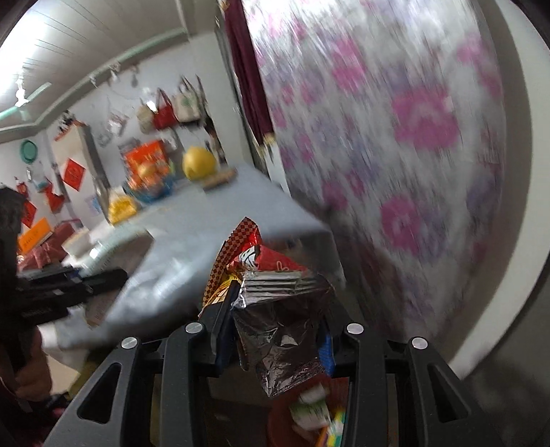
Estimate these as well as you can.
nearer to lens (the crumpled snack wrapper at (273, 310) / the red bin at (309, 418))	the crumpled snack wrapper
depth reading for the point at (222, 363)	7cm
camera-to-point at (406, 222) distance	28cm
